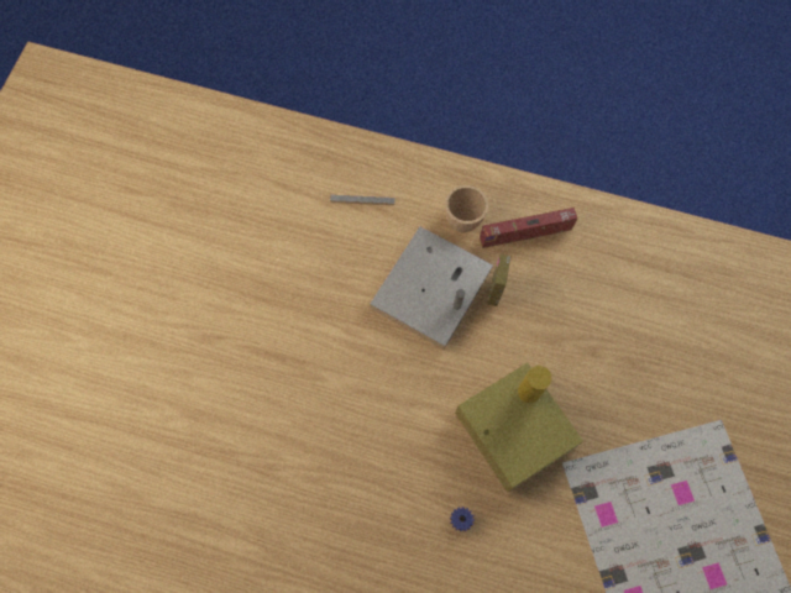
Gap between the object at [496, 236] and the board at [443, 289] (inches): 1 inch
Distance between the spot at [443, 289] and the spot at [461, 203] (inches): 5 inches
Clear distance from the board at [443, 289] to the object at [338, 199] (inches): 2 inches
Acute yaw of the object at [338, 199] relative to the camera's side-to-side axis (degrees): 2°
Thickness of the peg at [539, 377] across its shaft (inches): 1 inch
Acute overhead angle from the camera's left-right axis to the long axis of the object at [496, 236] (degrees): 13°
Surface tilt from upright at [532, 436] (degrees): 90°
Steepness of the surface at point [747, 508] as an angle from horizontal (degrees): 0°
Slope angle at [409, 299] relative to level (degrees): 0°
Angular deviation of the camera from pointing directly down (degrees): 21°
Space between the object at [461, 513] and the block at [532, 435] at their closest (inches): 2 inches
